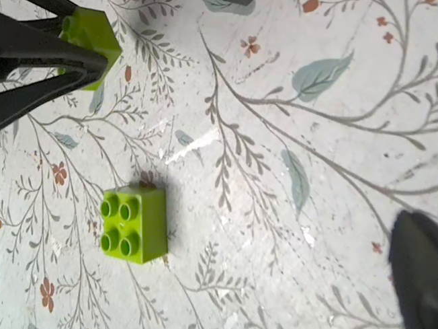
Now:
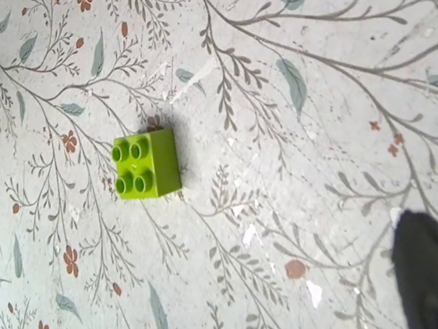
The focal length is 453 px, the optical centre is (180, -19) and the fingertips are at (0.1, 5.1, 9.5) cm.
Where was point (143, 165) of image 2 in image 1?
[131, 227]
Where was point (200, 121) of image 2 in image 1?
[194, 190]
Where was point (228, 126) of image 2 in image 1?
[223, 203]
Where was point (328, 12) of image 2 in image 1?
[343, 115]
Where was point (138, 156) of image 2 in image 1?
[127, 217]
